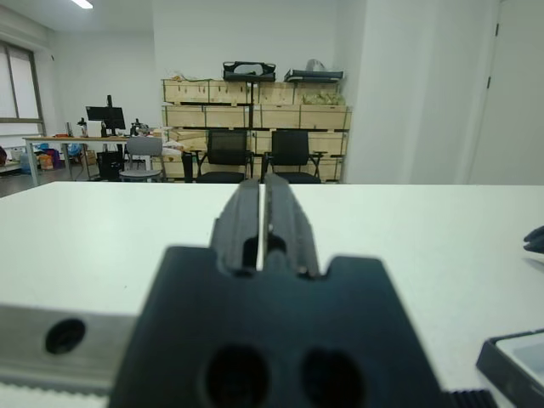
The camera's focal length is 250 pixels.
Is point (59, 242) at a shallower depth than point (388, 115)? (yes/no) Yes
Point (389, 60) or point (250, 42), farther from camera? Point (250, 42)
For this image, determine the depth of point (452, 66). Around 7.4 ft
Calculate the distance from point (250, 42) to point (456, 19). Around 6.6 ft
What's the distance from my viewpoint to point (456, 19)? Around 7.1 ft
